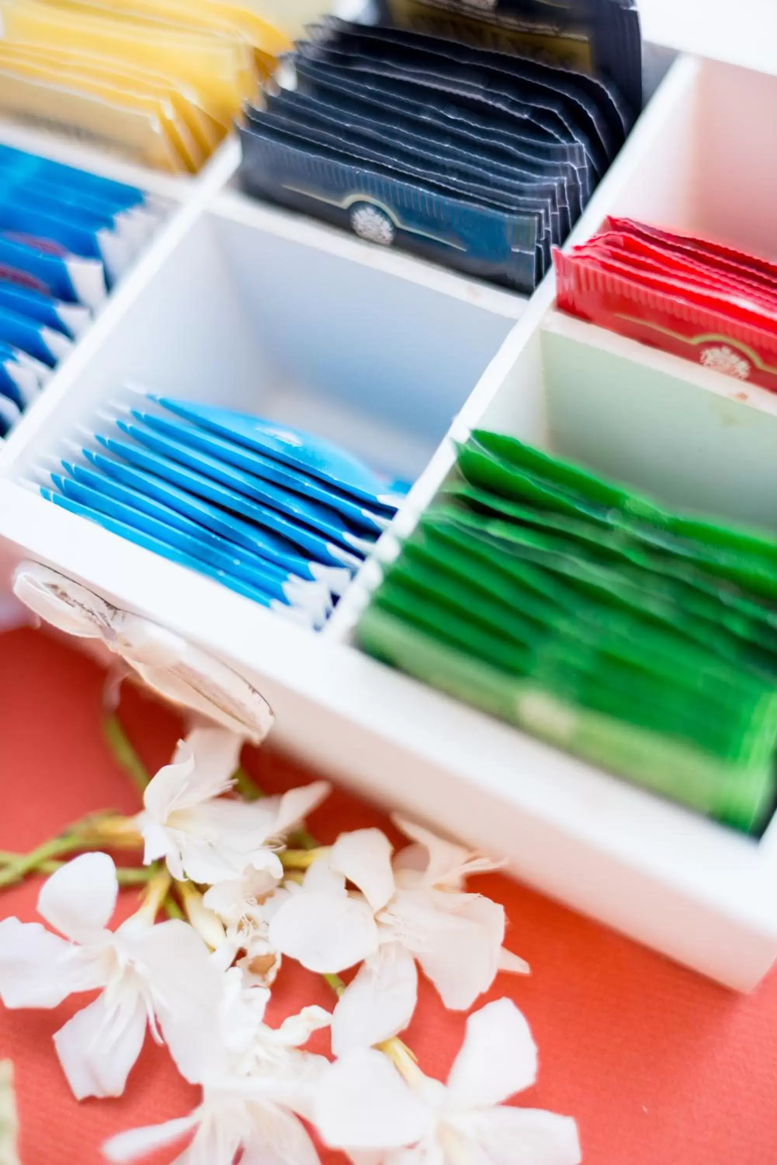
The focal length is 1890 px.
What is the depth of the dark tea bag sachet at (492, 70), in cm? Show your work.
Edge pixels: (337, 20), (623, 143)
Real size: about 6.3 cm
Size in pixels = sqrt((623 - 337)^2 + (143 - 20)^2) = 311 px
Distance = focal length * real size / size in pixels = 1890 * 6.3 / 311 = 38.3 cm
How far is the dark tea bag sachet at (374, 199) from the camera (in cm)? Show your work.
Edge pixels: (241, 160), (539, 259)
Real size: about 6.2 cm
Size in pixels = sqrt((539 - 241)^2 + (259 - 160)^2) = 314 px
Distance = focal length * real size / size in pixels = 1890 * 6.2 / 314 = 37.3 cm
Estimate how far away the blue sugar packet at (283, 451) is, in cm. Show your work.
Edge pixels: (158, 396), (397, 507)
Real size: about 5.1 cm
Size in pixels = sqrt((397 - 158)^2 + (507 - 396)^2) = 264 px
Distance = focal length * real size / size in pixels = 1890 * 5.1 / 264 = 36.5 cm
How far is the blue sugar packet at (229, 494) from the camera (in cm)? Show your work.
Edge pixels: (121, 424), (334, 567)
Real size: about 4.9 cm
Size in pixels = sqrt((334 - 121)^2 + (567 - 424)^2) = 257 px
Distance = focal length * real size / size in pixels = 1890 * 4.9 / 257 = 36.0 cm
